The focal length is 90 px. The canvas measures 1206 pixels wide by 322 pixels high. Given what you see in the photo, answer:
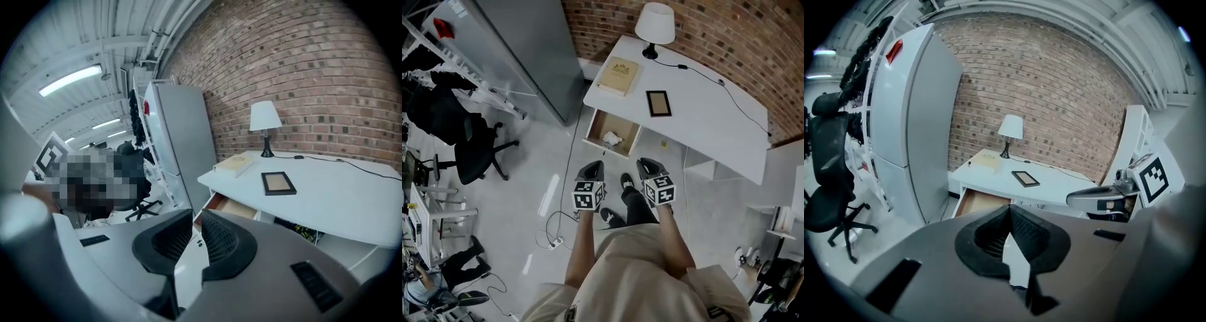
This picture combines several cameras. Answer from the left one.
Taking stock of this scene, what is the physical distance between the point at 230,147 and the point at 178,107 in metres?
0.660

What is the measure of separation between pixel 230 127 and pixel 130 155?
1432 mm

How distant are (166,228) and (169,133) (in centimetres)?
79.5

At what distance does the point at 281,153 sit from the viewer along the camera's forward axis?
560mm

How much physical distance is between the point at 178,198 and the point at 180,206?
0.216m

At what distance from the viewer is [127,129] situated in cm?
430.7

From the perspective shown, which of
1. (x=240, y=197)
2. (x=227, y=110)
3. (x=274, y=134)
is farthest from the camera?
(x=227, y=110)

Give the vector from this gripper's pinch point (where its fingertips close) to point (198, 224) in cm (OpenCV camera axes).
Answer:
(0.6, 33.6, 42.3)

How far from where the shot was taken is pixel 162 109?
703mm

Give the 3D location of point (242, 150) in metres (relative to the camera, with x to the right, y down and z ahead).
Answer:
(0.431, -0.114, 0.887)

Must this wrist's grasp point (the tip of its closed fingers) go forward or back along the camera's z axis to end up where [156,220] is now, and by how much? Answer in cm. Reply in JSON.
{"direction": "back", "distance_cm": 3.2}

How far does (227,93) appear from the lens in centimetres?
78.2

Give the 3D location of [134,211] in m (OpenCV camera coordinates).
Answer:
(-1.194, 0.923, 1.436)

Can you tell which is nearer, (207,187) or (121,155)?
(207,187)

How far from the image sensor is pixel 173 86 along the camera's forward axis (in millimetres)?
721

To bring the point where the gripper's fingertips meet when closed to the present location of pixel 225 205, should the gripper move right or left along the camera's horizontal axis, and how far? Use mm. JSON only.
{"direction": "right", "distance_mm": 182}

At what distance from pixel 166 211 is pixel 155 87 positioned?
5.230 feet

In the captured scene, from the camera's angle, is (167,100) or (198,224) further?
(167,100)

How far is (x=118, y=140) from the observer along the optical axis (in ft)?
13.762

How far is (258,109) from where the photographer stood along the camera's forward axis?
0.485 metres

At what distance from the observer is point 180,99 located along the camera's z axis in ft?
2.574

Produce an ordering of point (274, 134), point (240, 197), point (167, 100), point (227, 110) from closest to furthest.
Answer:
point (240, 197)
point (274, 134)
point (167, 100)
point (227, 110)

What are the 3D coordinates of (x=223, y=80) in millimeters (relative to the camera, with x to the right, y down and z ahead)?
(239, -780, 735)

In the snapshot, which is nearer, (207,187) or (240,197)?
(240,197)

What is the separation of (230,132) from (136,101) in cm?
124.3

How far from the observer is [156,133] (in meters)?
0.875

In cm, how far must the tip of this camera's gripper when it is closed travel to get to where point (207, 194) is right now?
106.5
